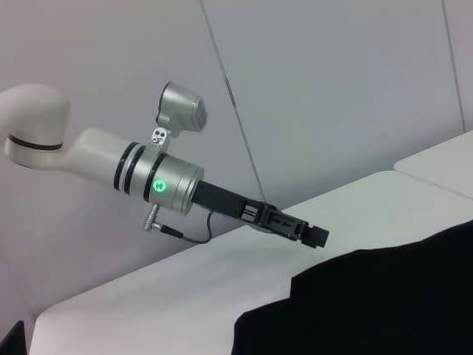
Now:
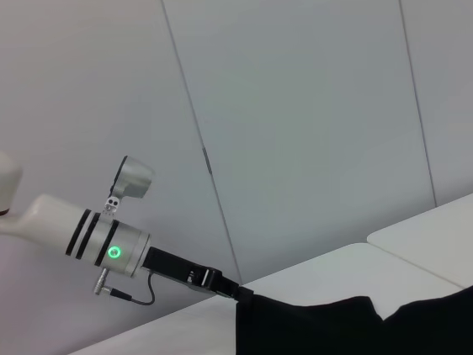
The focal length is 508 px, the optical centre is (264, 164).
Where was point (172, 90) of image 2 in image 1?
[191, 20]
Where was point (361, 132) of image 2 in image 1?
[387, 57]
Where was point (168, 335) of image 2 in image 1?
[201, 261]
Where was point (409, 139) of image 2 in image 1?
[437, 63]
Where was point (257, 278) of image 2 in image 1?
[284, 208]
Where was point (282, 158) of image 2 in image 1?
[306, 87]
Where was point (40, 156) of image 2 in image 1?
[65, 92]
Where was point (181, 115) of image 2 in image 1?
[202, 46]
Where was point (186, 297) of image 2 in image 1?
[216, 227]
